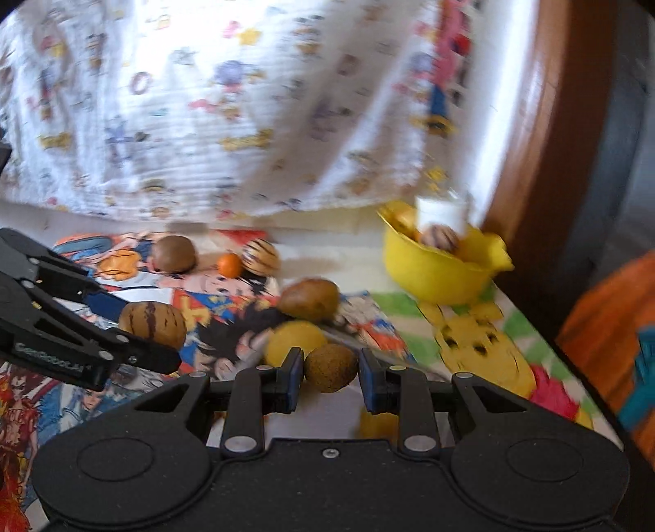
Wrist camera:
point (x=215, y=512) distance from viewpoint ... 3.5cm
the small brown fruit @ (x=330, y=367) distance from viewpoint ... 14.0cm
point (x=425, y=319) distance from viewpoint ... 40.6cm
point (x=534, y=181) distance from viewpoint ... 41.1cm
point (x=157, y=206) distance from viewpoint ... 37.7cm
